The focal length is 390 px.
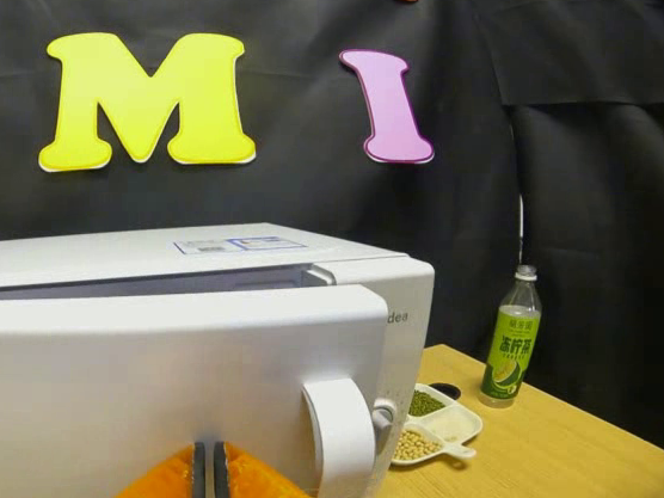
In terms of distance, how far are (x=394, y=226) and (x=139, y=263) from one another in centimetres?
59.9

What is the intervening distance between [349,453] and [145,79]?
0.616 m

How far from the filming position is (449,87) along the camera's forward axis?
80.3cm

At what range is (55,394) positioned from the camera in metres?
0.098

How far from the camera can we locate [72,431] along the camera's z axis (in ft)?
0.332

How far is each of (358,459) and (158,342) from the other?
0.092m

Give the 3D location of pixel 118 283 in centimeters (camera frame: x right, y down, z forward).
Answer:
(-9.4, 1.7, 15.0)

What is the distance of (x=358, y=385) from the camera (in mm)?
154

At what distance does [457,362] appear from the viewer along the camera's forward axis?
0.606m

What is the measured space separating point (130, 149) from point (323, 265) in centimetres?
44.2

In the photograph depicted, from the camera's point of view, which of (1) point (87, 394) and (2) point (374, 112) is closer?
(1) point (87, 394)

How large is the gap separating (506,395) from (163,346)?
0.489 m

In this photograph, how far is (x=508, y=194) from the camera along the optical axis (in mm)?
914

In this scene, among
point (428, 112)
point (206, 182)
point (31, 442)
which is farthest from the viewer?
point (428, 112)

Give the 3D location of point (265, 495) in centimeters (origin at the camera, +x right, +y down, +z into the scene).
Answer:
(-1.5, 8.5, 9.3)

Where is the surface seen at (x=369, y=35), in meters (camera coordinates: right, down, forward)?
(0.120, -0.521, 0.713)

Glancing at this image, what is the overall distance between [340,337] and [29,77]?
612 millimetres

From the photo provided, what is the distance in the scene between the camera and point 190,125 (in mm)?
538

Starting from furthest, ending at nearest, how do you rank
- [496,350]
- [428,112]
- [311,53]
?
[428,112] > [311,53] > [496,350]

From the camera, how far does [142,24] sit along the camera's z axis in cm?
48.9

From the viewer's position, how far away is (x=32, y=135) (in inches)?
15.89

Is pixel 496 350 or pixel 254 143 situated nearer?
pixel 496 350

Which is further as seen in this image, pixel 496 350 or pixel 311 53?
pixel 311 53
